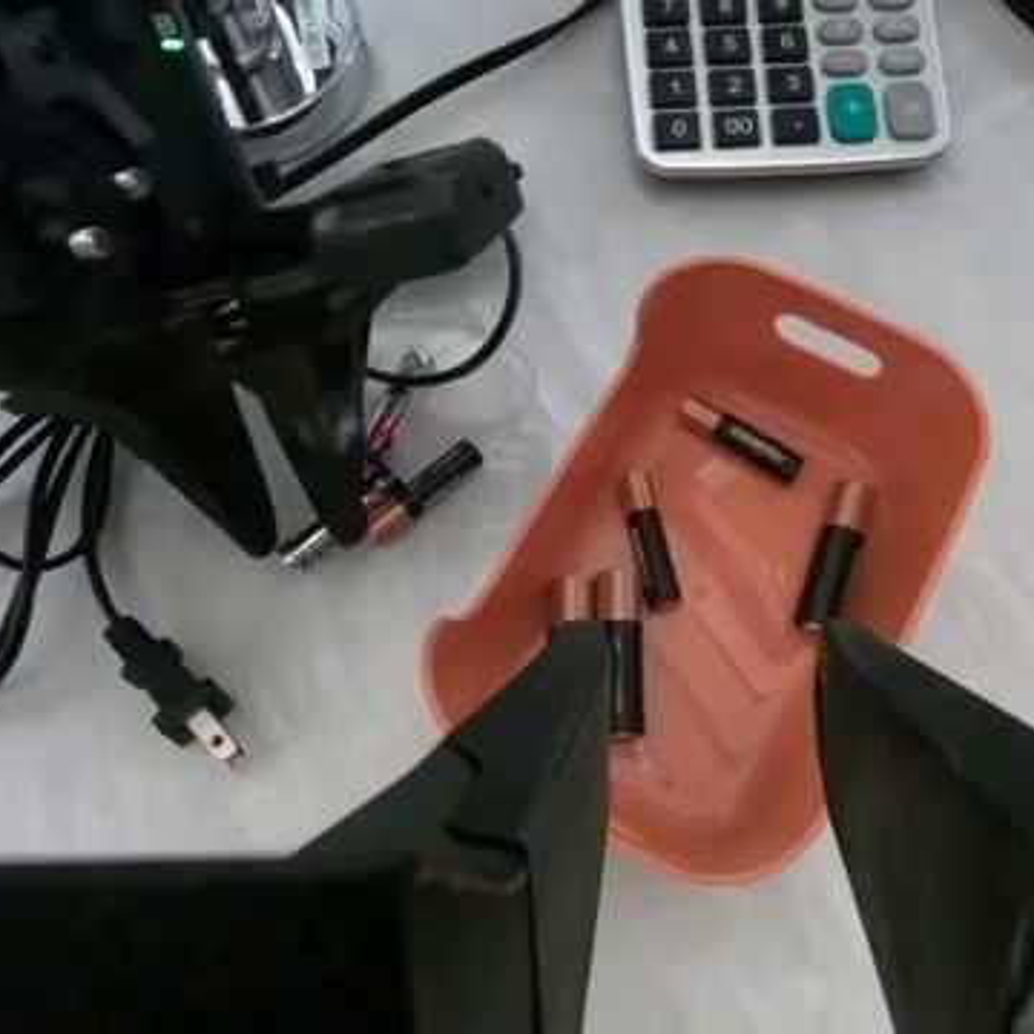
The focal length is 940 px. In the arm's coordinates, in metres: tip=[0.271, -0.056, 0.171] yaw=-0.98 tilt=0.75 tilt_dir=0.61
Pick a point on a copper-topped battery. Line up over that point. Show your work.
Copper-topped battery: pixel (736, 435)
Spot straight below the gripper: (692, 809)
Offset right in the image ≈ 0.015 m
Offset up in the image ≈ 0.114 m
Image right, in the arm's axes = (cos(yaw), sin(yaw)) = (cos(-0.98), sin(-0.98)) = (0.557, -0.830)
Image up, in the arm's axes = (-sin(yaw), cos(yaw)) = (0.830, 0.557)
Move = offset right × image right + offset up × image up = 0.015 × (0.557, -0.830) + 0.114 × (0.830, 0.557) = (0.103, 0.051) m
Target = tip + move = (0.271, -0.056) + (0.103, 0.051) = (0.374, -0.005) m
Length of the move = √(0.103² + 0.051²) = 0.115 m
Lined up before moving (within 0.02 m)? 0.115 ≥ 0.02, so no
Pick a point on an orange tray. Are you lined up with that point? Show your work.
Orange tray: pixel (716, 785)
Spot straight below the gripper: (692, 809)
Offset right in the image ≈ 0.007 m
Offset up in the image ≈ 0.006 m
Image right, in the arm's axes = (cos(yaw), sin(yaw)) = (cos(-0.98), sin(-0.98)) = (0.557, -0.830)
Image up, in the arm's axes = (-sin(yaw), cos(yaw)) = (0.830, 0.557)
Move = offset right × image right + offset up × image up = 0.007 × (0.557, -0.830) + 0.006 × (0.830, 0.557) = (0.009, -0.002) m
Target = tip + move = (0.271, -0.056) + (0.009, -0.002) = (0.280, -0.058) m
Length of the move = √(0.009² + (-0.002)²) = 0.009 m
Lined up (within 0.02 m)? 0.009 < 0.02, so yes
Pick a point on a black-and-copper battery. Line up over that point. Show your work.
Black-and-copper battery: pixel (851, 501)
Spot straight below the gripper: (692, 809)
Offset right in the image ≈ 0.050 m
Offset up in the image ≈ 0.091 m
Image right, in the arm's axes = (cos(yaw), sin(yaw)) = (cos(-0.98), sin(-0.98)) = (0.557, -0.830)
Image up, in the arm's axes = (-sin(yaw), cos(yaw)) = (0.830, 0.557)
Move = offset right × image right + offset up × image up = 0.050 × (0.557, -0.830) + 0.091 × (0.830, 0.557) = (0.103, 0.009) m
Target = tip + move = (0.271, -0.056) + (0.103, 0.009) = (0.374, -0.047) m
Length of the move = √(0.103² + 0.009²) = 0.103 m
Lined up before moving (within 0.02 m)? 0.103 ≥ 0.02, so no
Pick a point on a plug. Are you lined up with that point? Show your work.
Plug: pixel (193, 702)
Spot straight below the gripper: (692, 809)
Offset right in the image ≈ -0.139 m
Offset up in the image ≈ 0.026 m
Image right, in the arm's axes = (cos(yaw), sin(yaw)) = (cos(-0.98), sin(-0.98)) = (0.557, -0.830)
Image up, in the arm's axes = (-sin(yaw), cos(yaw)) = (0.830, 0.557)
Move = offset right × image right + offset up × image up = -0.139 × (0.557, -0.830) + 0.026 × (0.830, 0.557) = (-0.056, 0.130) m
Target = tip + move = (0.271, -0.056) + (-0.056, 0.130) = (0.215, 0.074) m
Length of the move = √((-0.056)² + 0.130²) = 0.142 m
Lined up (within 0.02 m)? 0.142 ≥ 0.02, so no
